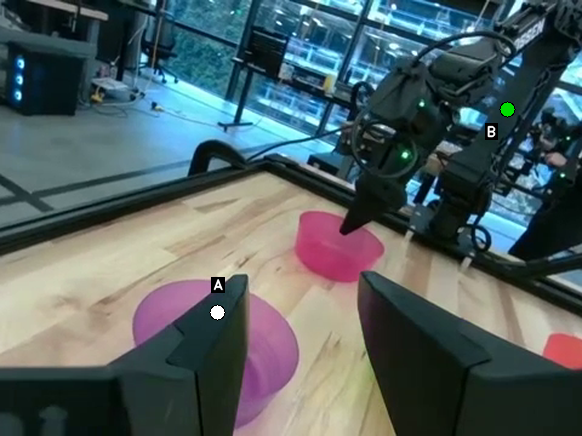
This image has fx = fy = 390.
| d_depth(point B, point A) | 561 millimetres. |
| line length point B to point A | 691 millimetres. |
